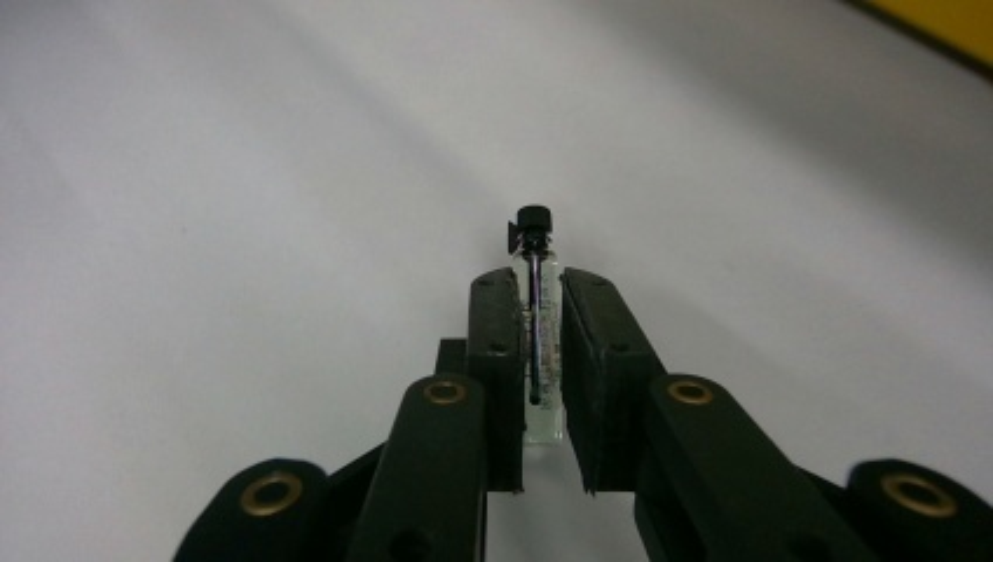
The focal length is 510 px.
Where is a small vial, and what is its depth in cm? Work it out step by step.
Pixel: (528, 235)
Endpoints: (529, 206), (549, 444)
Span in pixels = √((549 - 529)² + (444 - 206)²) = 239 px
Actual span ≈ 4.3 cm
Distance from the camera = focal length · actual span / span in pixels = 510 · 4.3 / 239 = 9.2 cm
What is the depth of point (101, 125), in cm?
15.7
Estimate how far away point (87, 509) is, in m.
0.116
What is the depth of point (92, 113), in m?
0.159
